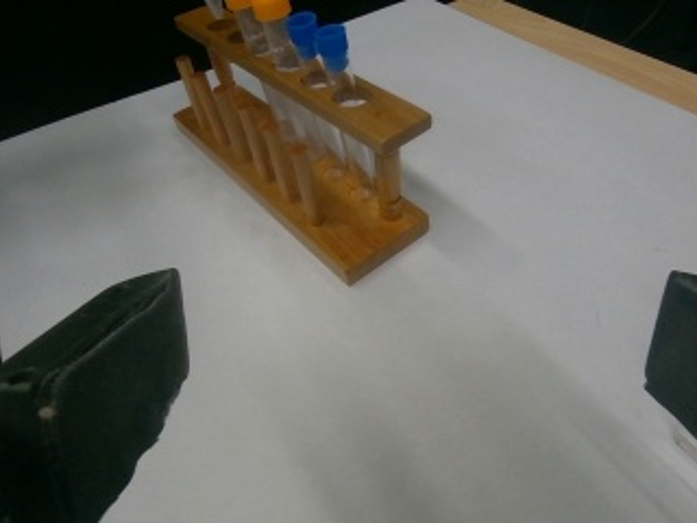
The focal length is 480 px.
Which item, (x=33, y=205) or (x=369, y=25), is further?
(x=369, y=25)

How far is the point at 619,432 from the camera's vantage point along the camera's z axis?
0.691ft

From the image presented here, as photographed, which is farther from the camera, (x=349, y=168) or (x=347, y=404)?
(x=349, y=168)

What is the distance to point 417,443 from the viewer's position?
0.715ft

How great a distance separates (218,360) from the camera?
10.19 inches

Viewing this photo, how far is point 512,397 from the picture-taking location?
227 mm

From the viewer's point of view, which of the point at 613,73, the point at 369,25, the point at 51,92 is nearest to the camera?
the point at 613,73

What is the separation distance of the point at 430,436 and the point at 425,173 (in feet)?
0.638

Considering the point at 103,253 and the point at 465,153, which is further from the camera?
the point at 465,153

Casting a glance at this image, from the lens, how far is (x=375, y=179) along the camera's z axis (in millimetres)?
278

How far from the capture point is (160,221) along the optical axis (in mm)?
340

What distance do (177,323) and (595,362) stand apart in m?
0.221

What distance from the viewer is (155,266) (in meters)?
0.311

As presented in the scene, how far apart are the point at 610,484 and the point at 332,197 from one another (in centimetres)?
21.9

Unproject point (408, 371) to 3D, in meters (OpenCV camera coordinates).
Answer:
(0.031, 0.057, 0.243)

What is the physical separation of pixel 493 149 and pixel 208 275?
227 mm

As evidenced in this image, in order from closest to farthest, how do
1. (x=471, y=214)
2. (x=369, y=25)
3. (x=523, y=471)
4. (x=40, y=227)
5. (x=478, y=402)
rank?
1. (x=523, y=471)
2. (x=478, y=402)
3. (x=471, y=214)
4. (x=40, y=227)
5. (x=369, y=25)

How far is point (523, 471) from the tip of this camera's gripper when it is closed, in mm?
142

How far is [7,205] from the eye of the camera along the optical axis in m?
0.368

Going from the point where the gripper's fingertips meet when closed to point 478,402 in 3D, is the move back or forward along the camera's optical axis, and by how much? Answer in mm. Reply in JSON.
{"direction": "forward", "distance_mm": 116}

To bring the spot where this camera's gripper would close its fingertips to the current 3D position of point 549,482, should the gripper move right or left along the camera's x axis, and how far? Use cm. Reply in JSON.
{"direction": "right", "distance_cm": 7.4}

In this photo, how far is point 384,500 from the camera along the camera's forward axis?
204 millimetres

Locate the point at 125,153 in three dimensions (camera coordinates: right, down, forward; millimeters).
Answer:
(-186, -90, 401)

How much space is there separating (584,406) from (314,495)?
13.2cm

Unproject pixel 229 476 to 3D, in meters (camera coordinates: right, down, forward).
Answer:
(-0.054, 0.098, 0.217)

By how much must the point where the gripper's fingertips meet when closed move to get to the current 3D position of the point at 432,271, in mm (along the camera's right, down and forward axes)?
(37, 0, 173)

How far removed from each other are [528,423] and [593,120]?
0.868 ft
